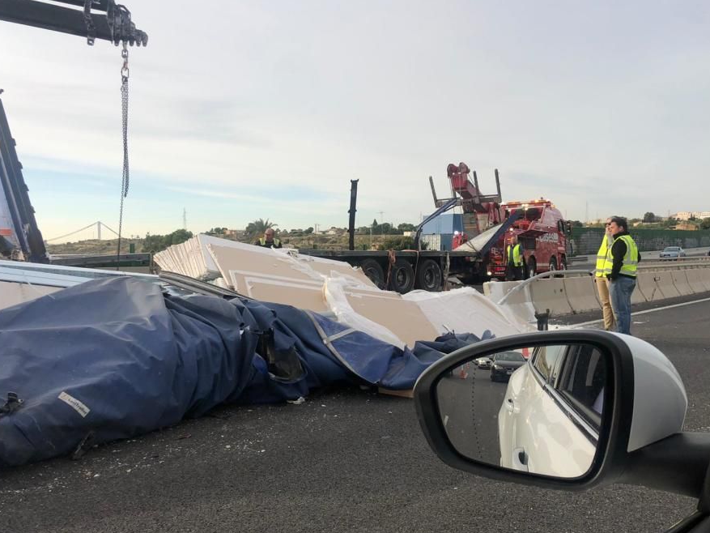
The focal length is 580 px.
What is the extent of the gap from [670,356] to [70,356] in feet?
21.9

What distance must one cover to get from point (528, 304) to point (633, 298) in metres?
4.20

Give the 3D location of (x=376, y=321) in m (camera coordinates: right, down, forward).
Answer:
(0.24, 0.62, 6.54)

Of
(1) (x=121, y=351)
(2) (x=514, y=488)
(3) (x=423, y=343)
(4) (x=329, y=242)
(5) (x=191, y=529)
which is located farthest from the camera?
(4) (x=329, y=242)

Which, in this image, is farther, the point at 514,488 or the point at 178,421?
the point at 178,421

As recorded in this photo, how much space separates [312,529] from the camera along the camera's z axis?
2903 mm

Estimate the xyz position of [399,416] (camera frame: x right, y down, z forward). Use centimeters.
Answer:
(37, 124, 479)

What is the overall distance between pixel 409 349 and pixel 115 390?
115 inches

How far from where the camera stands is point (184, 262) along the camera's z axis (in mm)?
9141

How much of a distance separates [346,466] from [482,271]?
14949 mm

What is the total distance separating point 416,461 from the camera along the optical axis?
3.82 m

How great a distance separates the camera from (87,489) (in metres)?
3.38

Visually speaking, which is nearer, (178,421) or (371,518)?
(371,518)

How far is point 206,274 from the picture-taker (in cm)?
757

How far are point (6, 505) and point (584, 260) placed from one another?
41959 millimetres

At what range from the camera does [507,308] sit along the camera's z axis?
1041 cm

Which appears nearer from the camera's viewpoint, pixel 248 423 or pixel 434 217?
pixel 248 423

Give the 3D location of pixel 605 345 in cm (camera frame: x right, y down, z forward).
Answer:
(58, 18, 134)

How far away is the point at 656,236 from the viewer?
184ft

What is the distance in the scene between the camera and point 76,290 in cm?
499

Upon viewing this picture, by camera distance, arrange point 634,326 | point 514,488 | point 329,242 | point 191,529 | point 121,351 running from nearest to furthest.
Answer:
point 191,529 → point 514,488 → point 121,351 → point 634,326 → point 329,242

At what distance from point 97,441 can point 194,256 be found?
15.2ft

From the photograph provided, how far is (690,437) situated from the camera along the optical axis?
1.19 metres
